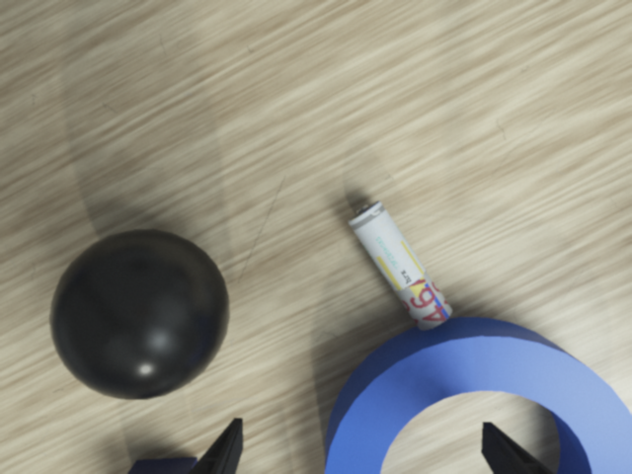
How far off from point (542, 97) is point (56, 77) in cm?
18.5

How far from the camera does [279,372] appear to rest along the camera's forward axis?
18.7 cm

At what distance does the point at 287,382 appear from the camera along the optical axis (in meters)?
0.188

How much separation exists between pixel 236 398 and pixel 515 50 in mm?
173

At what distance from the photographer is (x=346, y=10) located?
171 mm

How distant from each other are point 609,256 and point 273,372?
140 mm

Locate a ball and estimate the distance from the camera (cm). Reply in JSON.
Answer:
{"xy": [139, 314], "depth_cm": 13.0}

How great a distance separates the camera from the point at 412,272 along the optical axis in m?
0.167

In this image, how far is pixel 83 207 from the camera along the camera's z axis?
183 mm

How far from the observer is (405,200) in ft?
0.584

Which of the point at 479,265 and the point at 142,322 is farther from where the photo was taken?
the point at 479,265

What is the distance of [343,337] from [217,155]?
0.286 ft

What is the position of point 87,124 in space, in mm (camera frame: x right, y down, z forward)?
(-89, -44, 179)

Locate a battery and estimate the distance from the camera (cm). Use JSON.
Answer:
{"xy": [400, 266], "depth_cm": 16.7}

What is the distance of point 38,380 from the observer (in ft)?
0.628

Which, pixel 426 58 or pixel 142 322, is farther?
pixel 426 58

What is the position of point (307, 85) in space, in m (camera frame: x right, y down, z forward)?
(-0.003, -0.057, 0.175)

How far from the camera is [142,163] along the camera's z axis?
18.0 cm

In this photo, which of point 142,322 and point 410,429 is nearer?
point 142,322
